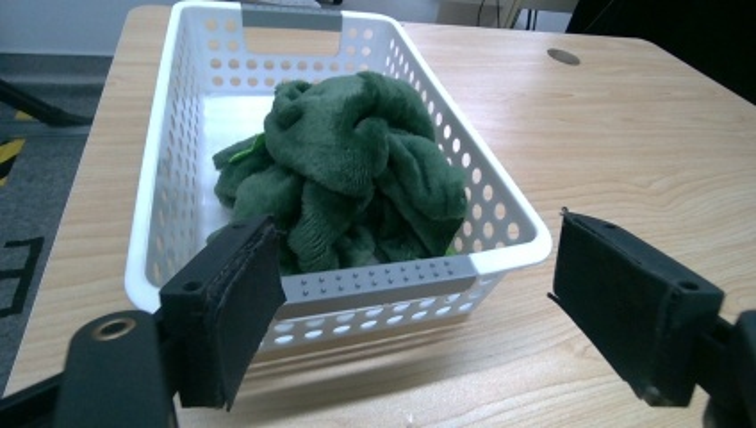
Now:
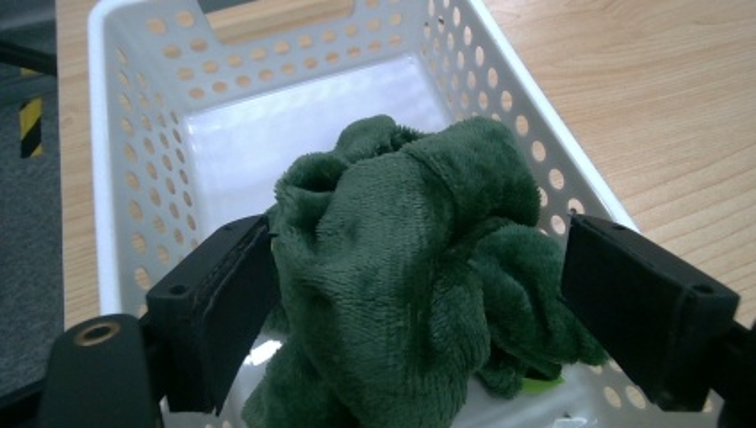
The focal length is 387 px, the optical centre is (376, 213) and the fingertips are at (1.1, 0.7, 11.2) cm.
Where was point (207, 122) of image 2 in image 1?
[218, 102]
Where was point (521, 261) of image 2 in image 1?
[416, 148]
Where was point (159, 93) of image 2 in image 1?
[195, 70]
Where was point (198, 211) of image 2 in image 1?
[201, 149]
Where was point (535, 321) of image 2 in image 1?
[421, 182]
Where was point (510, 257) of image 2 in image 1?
[410, 146]
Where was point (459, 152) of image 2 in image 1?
[388, 80]
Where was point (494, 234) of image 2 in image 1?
[403, 135]
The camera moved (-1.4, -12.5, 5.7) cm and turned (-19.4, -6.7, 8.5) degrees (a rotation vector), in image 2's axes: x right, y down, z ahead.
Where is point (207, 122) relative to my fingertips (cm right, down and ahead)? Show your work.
In image 1: (218, 102)
Lens distortion: small
Without the rotation = (218, 102) rotated by (19.4, 6.7, -8.5) degrees = (222, -25)
Shift in y = -25 - 122 = -147 px
Pixels from centre = -25 - 213 = -238 px
Depth = (focal length * move down - pixels from centre * move ahead) / shift = (387 * (-12.5) - (-238) * 5.7) / (-147) = (-4837.5 - (-1356.6)) / (-147) = -3480.9 / (-147) = 23.7 cm
Right of the camera = (x - centre x) * depth / focal length = (207 - 376) * 23.7 / 387 = -10.3 cm
Down from the camera = (y - centre y) * depth / focal length = (122 - 213) * 23.7 / 387 = -5.6 cm
From the fingertips = (right, down, depth) - fingertips = (-10.3, -5.6, 23.7) - (1.1, 0.7, 11.2) = (-11.4, -6.3, 12.5) cm
Between the fingers? no
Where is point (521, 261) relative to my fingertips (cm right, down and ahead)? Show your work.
In image 1: (416, 148)
Lens distortion: small
Without the rotation = (416, 148) rotated by (19.4, 6.7, -8.5) degrees = (449, -14)
Shift in y = -14 - 261 = -275 px
Pixels from centre = -14 - 213 = -227 px
Depth = (focal length * move down - pixels from centre * move ahead) / shift = (387 * (-12.5) - (-227) * 5.7) / (-275) = (-4837.5 - (-1293.9)) / (-275) = -3543.6 / (-275) = 12.9 cm
Right of the camera = (x - centre x) * depth / focal length = (521 - 376) * 12.9 / 387 = 4.8 cm
Down from the camera = (y - centre y) * depth / focal length = (261 - 213) * 12.9 / 387 = 1.6 cm
From the fingertips = (right, down, depth) - fingertips = (4.8, 1.6, 12.9) - (1.1, 0.7, 11.2) = (3.7, 0.9, 1.7) cm
Between the fingers? maybe
